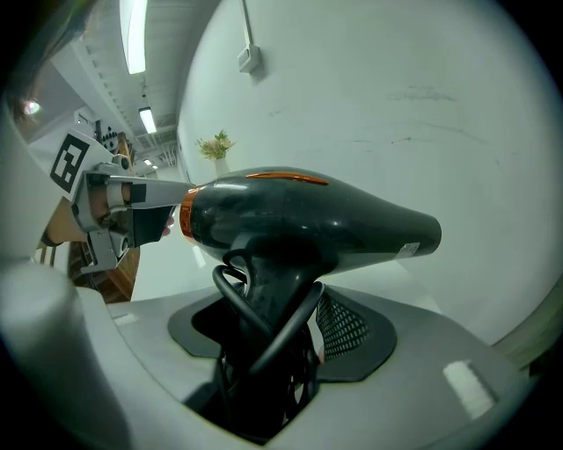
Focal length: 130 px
Input: Any idea how far the point at (347, 111) is from the point at (241, 227), in centimeters? Just the number.
Output: 33.9
Input: Say whether the point at (347, 111) sits closer to the lens than the point at (241, 227) does. (yes/no)
Output: No.
Input: The point at (402, 167) — depth, in centimeters? Just the number.
Output: 20.2
Input: Which is closest to the camera between the point at (383, 158) and the point at (338, 128)?
Output: point at (383, 158)
Input: Need depth of the point at (275, 184) from the camera. Give it in centimeters. Just the number.
Output: 8.2
Input: Depth of the point at (263, 180) from the viewer, in centimeters? Just the number.
Output: 8.4
